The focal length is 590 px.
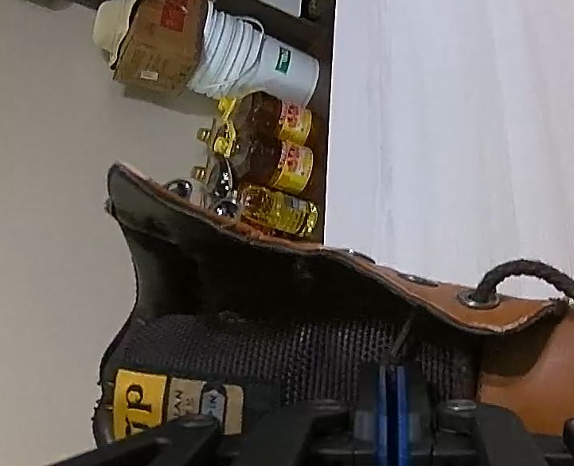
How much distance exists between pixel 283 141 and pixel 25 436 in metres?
1.220

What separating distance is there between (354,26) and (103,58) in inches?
73.94

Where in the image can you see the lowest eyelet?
(476, 297)

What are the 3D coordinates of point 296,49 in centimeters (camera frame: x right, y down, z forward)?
(2.3, -72.5, 227.6)

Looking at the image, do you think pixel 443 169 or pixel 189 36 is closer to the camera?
pixel 443 169

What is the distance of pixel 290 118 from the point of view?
1996 millimetres

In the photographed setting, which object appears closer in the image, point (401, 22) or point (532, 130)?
point (532, 130)

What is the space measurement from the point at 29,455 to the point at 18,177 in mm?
861

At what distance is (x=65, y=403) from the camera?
5.197 ft

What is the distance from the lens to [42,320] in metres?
1.656

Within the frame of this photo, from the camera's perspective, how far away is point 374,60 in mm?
460

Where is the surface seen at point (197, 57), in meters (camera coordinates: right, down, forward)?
(-0.328, -0.608, 2.001)

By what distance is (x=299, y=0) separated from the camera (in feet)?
7.451

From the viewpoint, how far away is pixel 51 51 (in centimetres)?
204.8

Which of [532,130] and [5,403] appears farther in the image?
[5,403]

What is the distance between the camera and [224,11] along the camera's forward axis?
86.18 inches

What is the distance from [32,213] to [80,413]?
2.083ft

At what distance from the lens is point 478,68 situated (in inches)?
13.32
